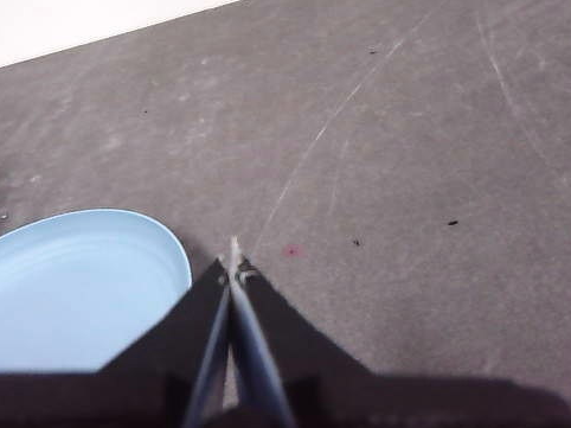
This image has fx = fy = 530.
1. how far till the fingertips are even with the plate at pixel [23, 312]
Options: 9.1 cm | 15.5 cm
15.5 cm
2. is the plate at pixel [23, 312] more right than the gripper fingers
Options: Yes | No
No
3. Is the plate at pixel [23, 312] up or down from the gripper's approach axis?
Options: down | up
down
